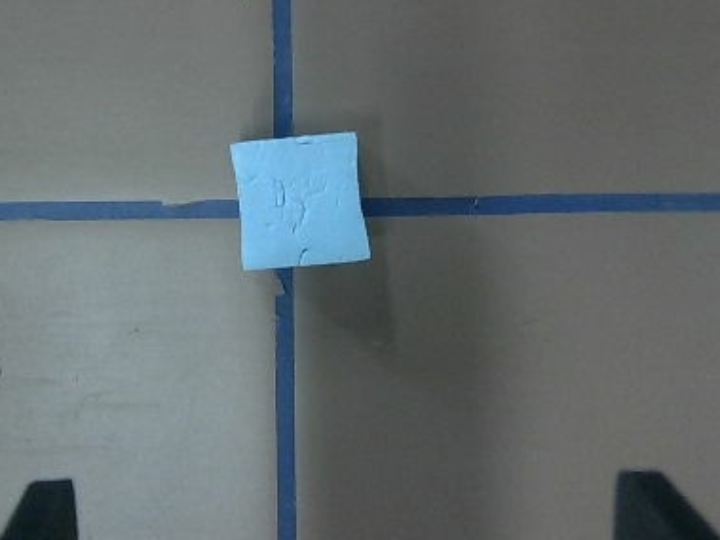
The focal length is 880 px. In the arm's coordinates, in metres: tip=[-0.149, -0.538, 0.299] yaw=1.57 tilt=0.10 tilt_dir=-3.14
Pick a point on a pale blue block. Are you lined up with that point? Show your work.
Pale blue block: at (297, 183)
Spot straight below the gripper: (300, 280)
Error right in the picture ≈ -0.001 m
Error up in the picture ≈ 0.052 m
Picture right, in the arm's axes = (cos(yaw), sin(yaw)) = (cos(1.57), sin(1.57)) = (0.001, 1.000)
Picture up, in the arm's axes = (-sin(yaw), cos(yaw)) = (-1.000, 0.001)
Move = error right × picture right + error up × picture up = -0.001 × (0.001, 1.000) + 0.052 × (-1.000, 0.001) = (-0.052, -0.001) m
Target = tip + move = (-0.149, -0.538) + (-0.052, -0.001) = (-0.201, -0.539) m
Distance to move = √((-0.052)² + (-0.001)²) = 0.052 m
Lined up (within 0.02 m)? 0.052 ≥ 0.02, so no
